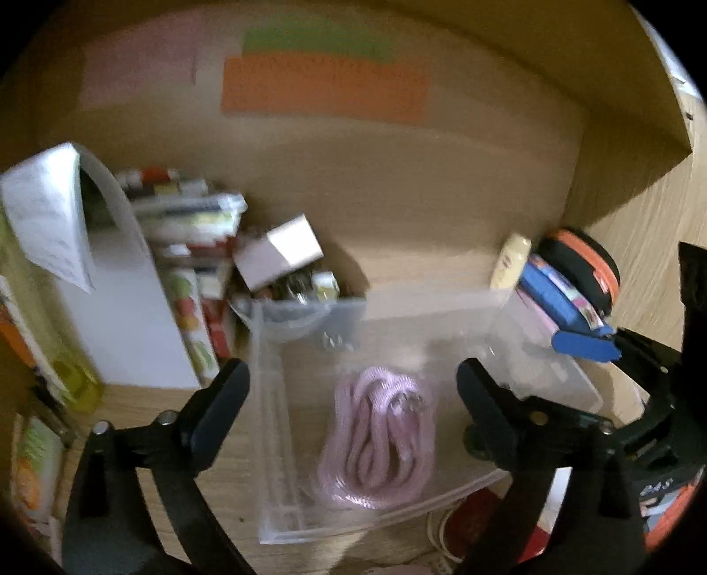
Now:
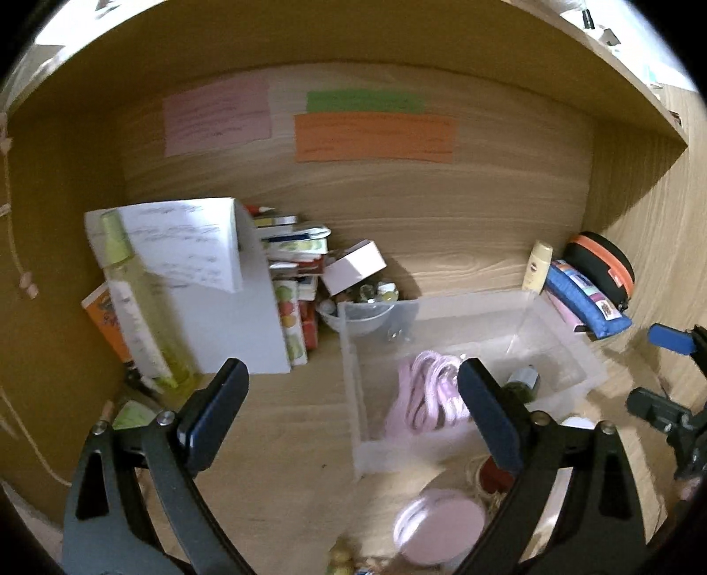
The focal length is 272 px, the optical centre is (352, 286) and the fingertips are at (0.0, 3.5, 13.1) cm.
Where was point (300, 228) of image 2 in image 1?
[211, 199]
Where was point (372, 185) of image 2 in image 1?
[316, 148]
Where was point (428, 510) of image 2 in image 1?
out of view
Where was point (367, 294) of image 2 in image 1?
[296, 288]
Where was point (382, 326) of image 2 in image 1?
[314, 331]
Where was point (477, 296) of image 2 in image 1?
[439, 293]
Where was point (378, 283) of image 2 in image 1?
[311, 273]
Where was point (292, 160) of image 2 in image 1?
[217, 112]
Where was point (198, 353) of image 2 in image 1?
[95, 360]
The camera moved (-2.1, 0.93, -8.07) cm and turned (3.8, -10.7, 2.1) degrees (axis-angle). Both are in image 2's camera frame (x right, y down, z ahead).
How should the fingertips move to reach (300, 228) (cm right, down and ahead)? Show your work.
Same point in image 1: (211, 199)
Lens distortion: too large to triangulate
Estimated depth ≈ 28.1 cm
Right of the camera ≈ -5.5 cm
Down from the camera ≈ -6.1 cm
From the fingertips = (right, down, depth) - fingertips = (-5.5, -6.1, 28.1) - (0.0, 3.5, 13.1) = (-5.5, -9.6, 15.0) cm
If I closed now, would that point be between the fingertips? no
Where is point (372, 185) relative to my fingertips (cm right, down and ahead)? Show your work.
Same point in image 1: (316, 148)
Lens distortion: too large to triangulate
Estimated depth ≈ 33.5 cm
Right of the camera ≈ 2.5 cm
Down from the camera ≈ -13.0 cm
From the fingertips = (right, down, depth) - fingertips = (2.5, -13.0, 33.5) - (0.0, 3.5, 13.1) = (2.5, -16.5, 20.4) cm
If I closed now, would that point be between the fingertips? no
